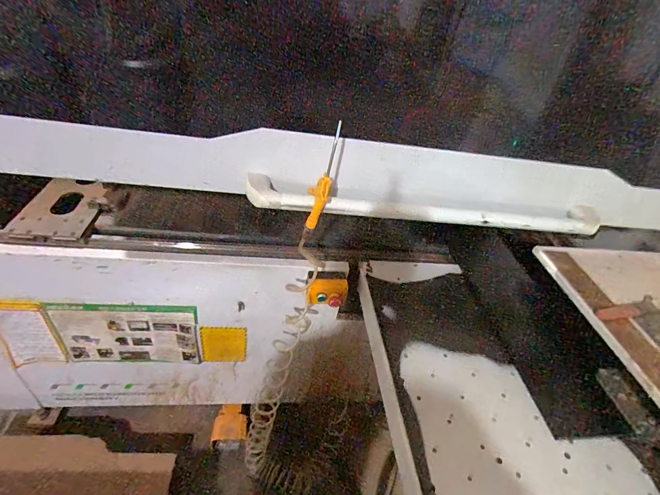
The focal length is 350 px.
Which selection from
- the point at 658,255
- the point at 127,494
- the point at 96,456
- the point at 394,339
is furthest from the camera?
the point at 96,456

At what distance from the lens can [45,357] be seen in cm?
116.4

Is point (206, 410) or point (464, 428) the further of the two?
point (206, 410)

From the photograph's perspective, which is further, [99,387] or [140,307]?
[99,387]

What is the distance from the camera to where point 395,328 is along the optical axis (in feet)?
2.841

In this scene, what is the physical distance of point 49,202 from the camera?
1.065 metres

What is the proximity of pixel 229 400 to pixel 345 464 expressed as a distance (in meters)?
0.524

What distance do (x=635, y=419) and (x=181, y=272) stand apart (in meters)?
1.165

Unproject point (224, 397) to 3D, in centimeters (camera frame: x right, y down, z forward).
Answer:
(-41.3, 58.9, 137.9)

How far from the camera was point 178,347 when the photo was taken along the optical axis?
1147 mm

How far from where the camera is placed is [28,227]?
0.902m

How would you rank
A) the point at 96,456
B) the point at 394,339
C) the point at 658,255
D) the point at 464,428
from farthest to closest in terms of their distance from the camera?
1. the point at 96,456
2. the point at 658,255
3. the point at 394,339
4. the point at 464,428

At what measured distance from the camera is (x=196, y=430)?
1.453 m

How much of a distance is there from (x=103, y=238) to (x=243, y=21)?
2.241 ft

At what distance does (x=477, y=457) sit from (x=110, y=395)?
49.14 inches

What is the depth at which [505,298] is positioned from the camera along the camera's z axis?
1.014m

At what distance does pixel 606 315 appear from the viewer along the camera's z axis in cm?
85.1

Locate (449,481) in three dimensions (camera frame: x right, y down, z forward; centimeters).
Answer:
(21.2, 41.5, 62.0)

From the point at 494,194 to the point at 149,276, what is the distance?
3.798 ft

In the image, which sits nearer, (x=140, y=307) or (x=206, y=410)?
(x=140, y=307)

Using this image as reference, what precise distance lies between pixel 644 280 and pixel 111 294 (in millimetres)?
1501

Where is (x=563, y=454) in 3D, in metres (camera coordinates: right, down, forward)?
(0.458, 0.406, 0.687)

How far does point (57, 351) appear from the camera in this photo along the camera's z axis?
1.144 metres
